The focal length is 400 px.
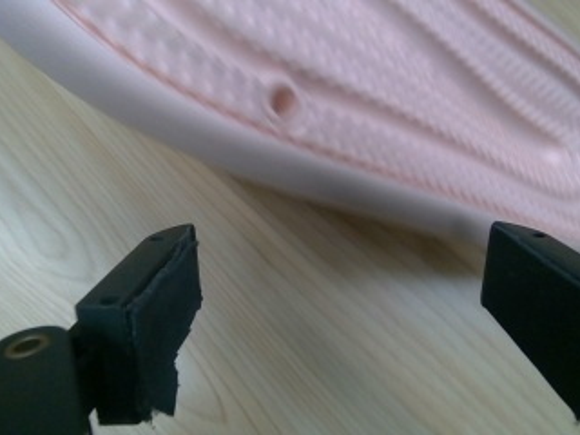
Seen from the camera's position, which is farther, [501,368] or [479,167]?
[501,368]

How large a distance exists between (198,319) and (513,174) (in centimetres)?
13.2

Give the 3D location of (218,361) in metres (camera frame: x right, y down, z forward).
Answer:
(-0.028, 0.057, 0.157)

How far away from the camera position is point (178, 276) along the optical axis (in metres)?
0.08

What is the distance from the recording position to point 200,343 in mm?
158

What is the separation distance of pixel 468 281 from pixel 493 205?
60mm

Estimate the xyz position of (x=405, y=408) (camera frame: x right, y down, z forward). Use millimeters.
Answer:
(48, 79, 160)

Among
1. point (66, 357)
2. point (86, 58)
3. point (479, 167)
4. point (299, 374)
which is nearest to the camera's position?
point (66, 357)

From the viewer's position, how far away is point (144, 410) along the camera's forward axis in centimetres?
6.8

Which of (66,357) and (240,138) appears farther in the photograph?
(240,138)

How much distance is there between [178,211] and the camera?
17.0 centimetres

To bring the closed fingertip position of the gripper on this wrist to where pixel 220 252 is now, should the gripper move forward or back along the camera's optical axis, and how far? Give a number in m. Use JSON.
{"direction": "forward", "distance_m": 0.056}

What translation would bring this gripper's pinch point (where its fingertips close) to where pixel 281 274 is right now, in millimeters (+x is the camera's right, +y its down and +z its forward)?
(-17, 18, 56)

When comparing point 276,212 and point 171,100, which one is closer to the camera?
point 171,100

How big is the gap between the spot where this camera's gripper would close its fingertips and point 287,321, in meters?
0.07

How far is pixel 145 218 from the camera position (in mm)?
168

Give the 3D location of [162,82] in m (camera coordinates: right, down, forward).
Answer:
(-0.029, -0.031, 0.090)

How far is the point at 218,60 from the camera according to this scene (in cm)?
9.6

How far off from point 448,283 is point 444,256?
0.041 feet

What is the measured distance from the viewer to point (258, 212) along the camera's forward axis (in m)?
0.17

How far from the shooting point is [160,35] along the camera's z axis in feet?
0.30

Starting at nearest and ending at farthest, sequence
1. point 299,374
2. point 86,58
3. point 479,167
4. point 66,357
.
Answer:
point 66,357
point 86,58
point 479,167
point 299,374

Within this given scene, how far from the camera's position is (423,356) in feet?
0.54

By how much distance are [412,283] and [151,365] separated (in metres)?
0.13

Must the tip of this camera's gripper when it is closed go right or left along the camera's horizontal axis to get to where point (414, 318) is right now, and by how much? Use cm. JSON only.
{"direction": "right", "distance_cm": 4.0}

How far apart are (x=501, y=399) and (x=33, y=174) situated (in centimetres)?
21.9

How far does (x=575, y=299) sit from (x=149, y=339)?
76mm
